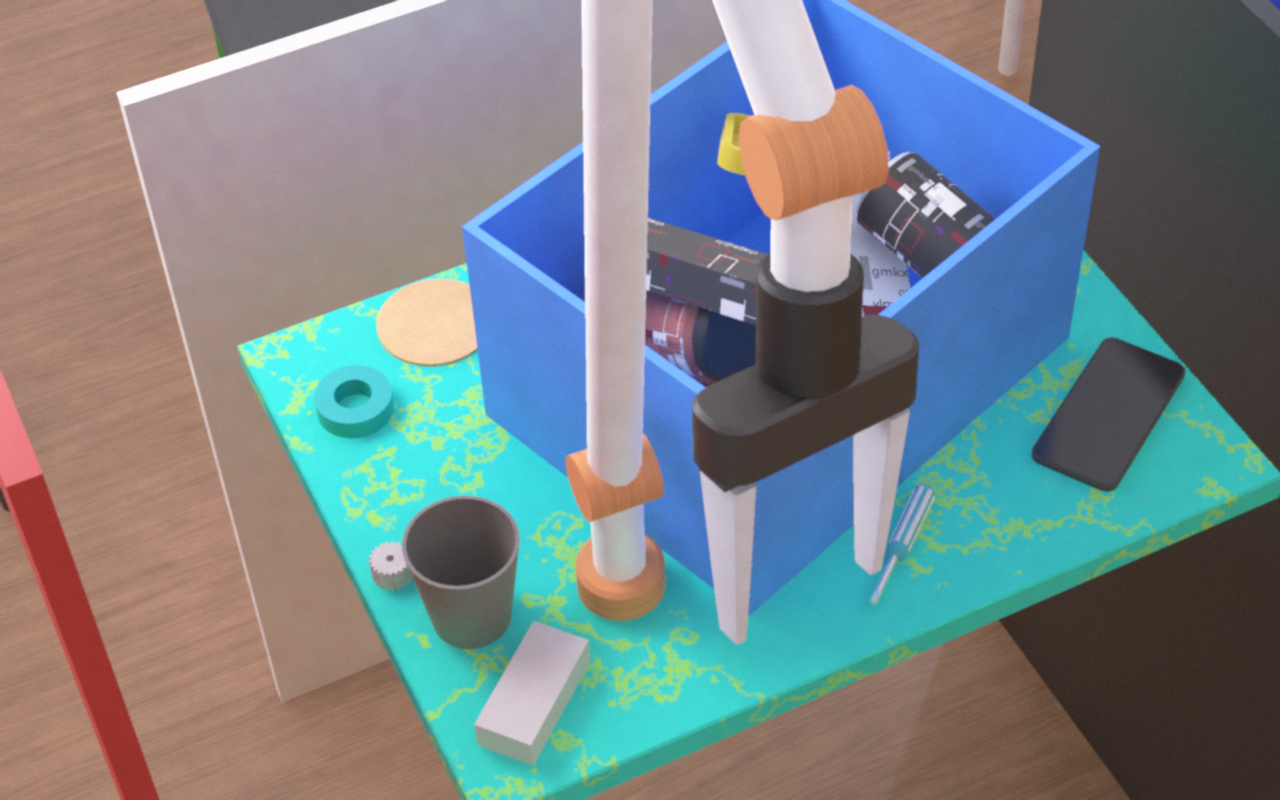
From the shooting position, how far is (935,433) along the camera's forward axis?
6.061ft

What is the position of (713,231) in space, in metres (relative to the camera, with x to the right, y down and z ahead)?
(0.065, -0.148, 2.010)

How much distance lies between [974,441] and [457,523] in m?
0.437

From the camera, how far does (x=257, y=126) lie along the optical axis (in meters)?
2.118

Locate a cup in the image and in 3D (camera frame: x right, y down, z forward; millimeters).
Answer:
(462,558), at (-137, 123, 1773)

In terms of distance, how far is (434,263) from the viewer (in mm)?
2347

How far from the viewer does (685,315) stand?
5.848ft

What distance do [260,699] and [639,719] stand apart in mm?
1143

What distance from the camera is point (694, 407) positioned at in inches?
47.18

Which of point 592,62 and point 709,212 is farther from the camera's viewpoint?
point 709,212

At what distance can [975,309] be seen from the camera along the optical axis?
69.88 inches

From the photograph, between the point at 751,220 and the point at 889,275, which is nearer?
the point at 889,275

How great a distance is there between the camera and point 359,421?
188.7 centimetres

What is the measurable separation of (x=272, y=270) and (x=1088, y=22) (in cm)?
81.7

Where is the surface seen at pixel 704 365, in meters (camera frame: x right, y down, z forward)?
(0.050, -0.027, 1.783)

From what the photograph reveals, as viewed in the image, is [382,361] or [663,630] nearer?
[663,630]

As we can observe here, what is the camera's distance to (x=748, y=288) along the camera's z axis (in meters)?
1.724

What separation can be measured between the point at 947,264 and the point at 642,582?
1.095 feet
